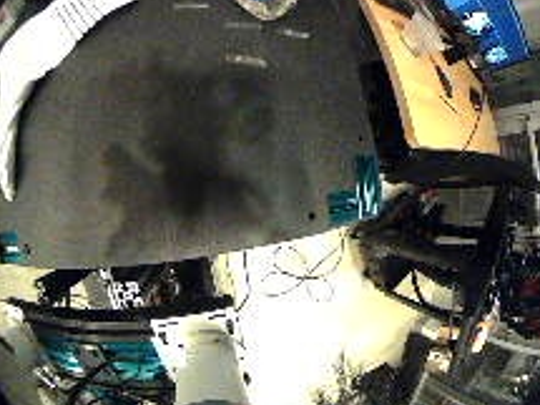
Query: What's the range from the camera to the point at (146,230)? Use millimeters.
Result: 167 millimeters.
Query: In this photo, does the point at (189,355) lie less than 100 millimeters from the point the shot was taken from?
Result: No.
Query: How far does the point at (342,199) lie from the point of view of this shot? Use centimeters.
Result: 24.9 centimeters.
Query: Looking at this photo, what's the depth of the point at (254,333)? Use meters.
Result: 1.058 meters.
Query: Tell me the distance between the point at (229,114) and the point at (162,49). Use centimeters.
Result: 12.4 centimeters.
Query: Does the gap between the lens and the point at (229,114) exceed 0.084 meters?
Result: Yes.
